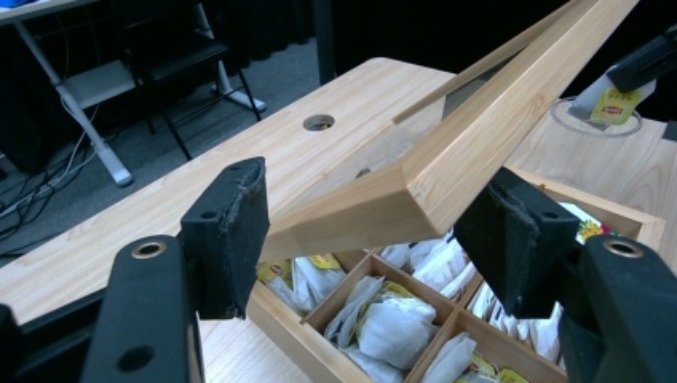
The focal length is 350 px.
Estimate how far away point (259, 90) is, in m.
2.22
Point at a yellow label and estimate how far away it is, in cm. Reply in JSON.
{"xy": [324, 262], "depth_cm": 26.9}
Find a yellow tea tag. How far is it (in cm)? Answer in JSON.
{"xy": [617, 104], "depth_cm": 29.3}
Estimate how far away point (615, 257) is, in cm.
6.5
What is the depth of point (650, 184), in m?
0.37
